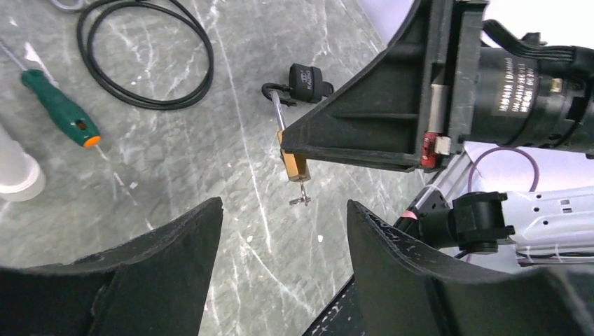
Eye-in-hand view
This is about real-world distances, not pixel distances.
Length of the straight line joining point (202, 137) and point (345, 262)?

10.3 inches

which one is more distant point (202, 137) or point (74, 296)

point (202, 137)

please estimate depth for point (243, 183)

15.2 inches

Quick one: depth of point (203, 68)?

15.8 inches

What's the depth of point (150, 144) in this frame?

13.2 inches

In this picture, how far from the camera is point (380, 238)?

3.7 inches

depth from camera for point (345, 262)

17.1 inches

